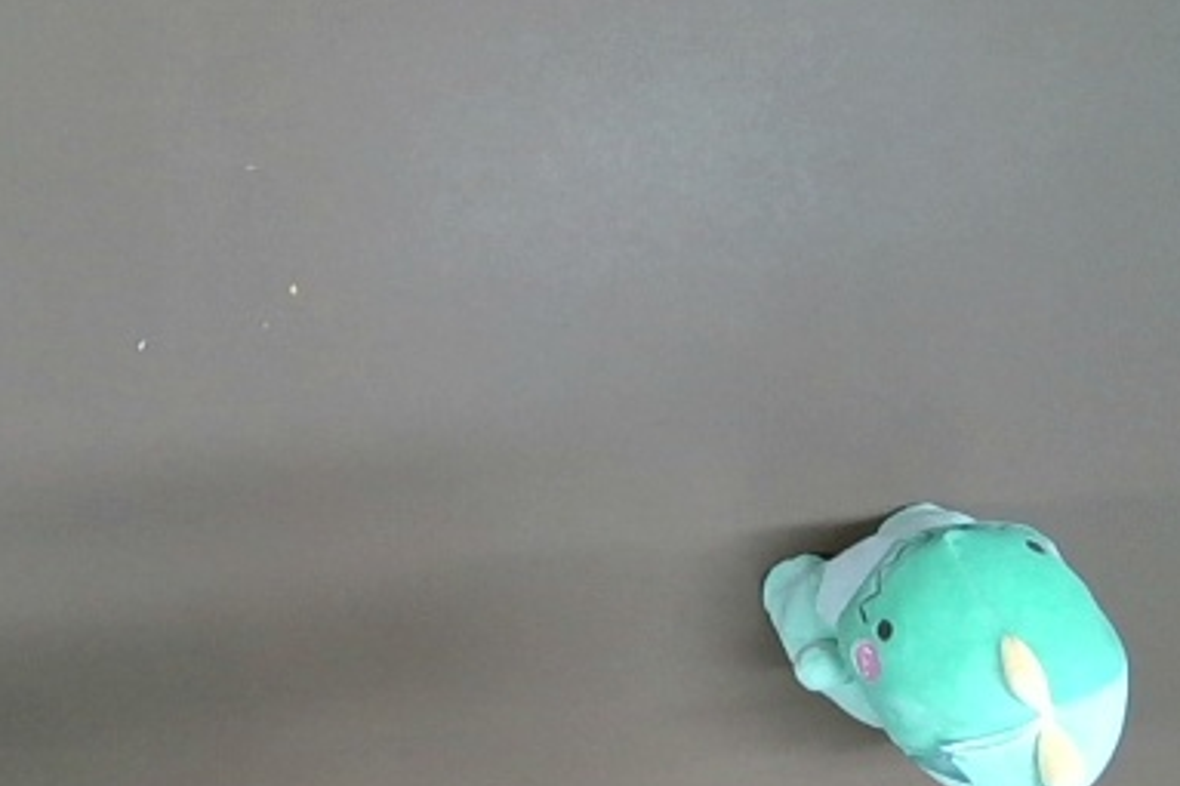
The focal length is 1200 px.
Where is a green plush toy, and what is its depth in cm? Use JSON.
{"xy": [953, 633], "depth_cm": 44.1}
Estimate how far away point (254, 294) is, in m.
0.593
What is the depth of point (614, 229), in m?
0.591
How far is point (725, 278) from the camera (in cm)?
59.5
